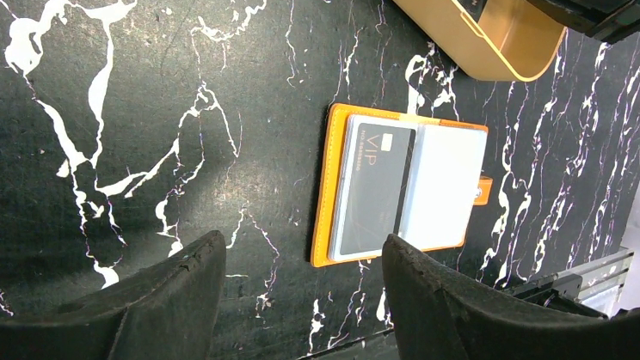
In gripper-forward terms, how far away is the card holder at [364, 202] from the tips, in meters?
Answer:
0.070 meters.
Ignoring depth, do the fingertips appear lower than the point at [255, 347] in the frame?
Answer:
No.
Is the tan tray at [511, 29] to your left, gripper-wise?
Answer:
No.
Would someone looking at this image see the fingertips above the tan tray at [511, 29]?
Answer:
No.
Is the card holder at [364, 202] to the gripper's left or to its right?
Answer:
Right.
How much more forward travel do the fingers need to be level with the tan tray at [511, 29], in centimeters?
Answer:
20.5 centimeters.
